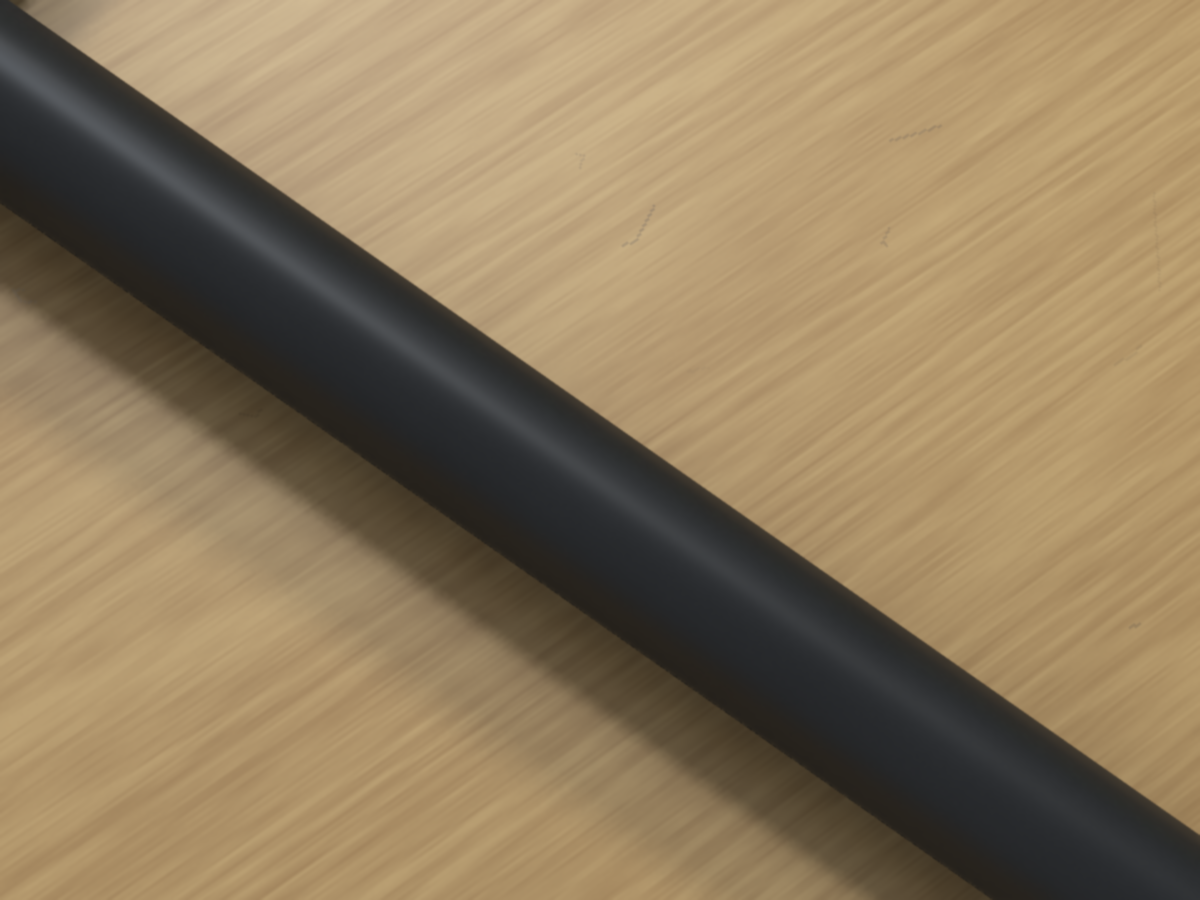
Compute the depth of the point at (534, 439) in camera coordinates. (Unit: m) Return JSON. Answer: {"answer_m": 0.517}
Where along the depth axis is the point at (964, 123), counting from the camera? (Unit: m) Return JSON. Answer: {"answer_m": 0.570}
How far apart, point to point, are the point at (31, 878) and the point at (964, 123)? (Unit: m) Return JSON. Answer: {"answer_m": 0.185}
